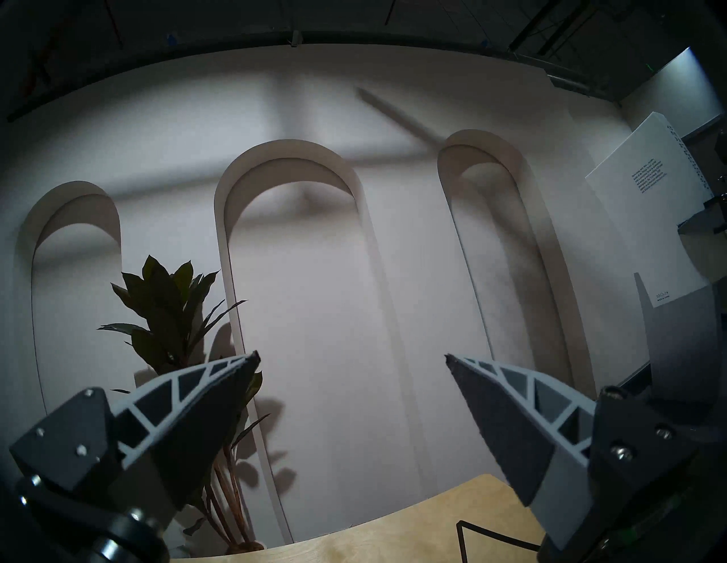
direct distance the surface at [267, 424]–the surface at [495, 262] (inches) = 68.1
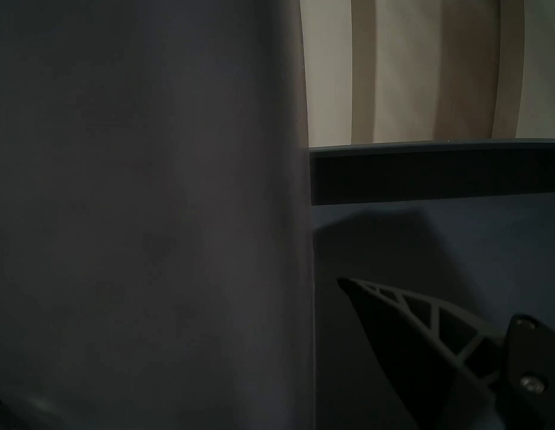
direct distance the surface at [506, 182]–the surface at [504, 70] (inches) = 56.7
